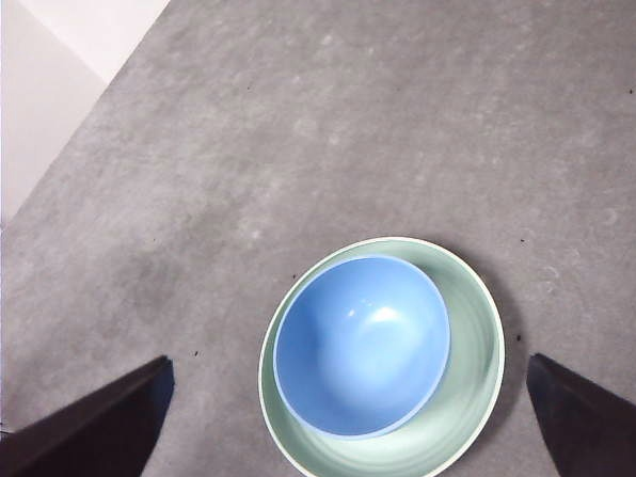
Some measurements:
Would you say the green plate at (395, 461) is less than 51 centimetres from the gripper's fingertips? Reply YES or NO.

YES

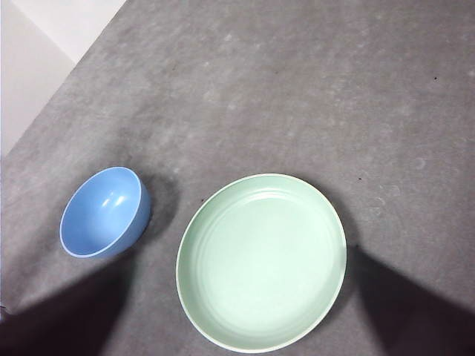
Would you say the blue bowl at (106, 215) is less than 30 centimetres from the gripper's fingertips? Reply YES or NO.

NO

